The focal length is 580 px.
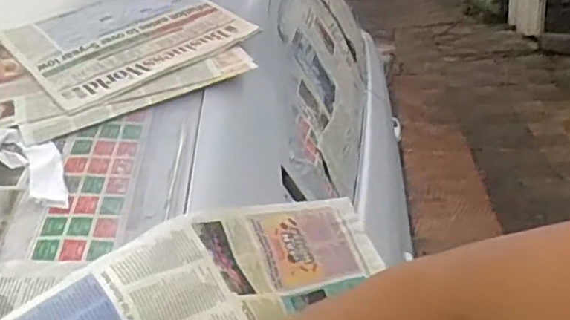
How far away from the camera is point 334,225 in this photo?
0.764m

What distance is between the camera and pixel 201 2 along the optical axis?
0.937 m

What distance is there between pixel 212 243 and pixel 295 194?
220mm

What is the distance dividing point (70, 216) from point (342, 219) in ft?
1.136

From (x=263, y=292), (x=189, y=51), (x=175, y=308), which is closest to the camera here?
(x=175, y=308)

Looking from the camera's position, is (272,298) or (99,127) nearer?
(272,298)

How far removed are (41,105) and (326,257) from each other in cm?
40.8

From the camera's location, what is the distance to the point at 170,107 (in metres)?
0.736

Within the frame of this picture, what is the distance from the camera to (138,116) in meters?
0.716

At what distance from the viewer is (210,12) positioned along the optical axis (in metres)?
0.903

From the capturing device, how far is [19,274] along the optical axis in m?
0.568

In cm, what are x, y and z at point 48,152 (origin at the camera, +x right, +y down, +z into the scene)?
(-27.7, -0.9, 67.0)

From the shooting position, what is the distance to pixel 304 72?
106.3cm

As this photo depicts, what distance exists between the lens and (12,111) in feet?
2.364

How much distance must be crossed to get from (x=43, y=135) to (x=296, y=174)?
339mm

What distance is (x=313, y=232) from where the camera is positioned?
0.730m

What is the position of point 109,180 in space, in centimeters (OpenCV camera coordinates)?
(-19.9, 2.3, 65.2)

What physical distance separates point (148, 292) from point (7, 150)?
280mm

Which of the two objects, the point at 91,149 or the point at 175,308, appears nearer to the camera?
the point at 175,308

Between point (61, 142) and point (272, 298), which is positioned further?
point (61, 142)

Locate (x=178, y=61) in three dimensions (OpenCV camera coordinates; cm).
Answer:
(-14.9, -13.7, 80.0)

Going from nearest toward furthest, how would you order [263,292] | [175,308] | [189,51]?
[175,308] → [263,292] → [189,51]

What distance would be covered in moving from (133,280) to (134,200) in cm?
11.8
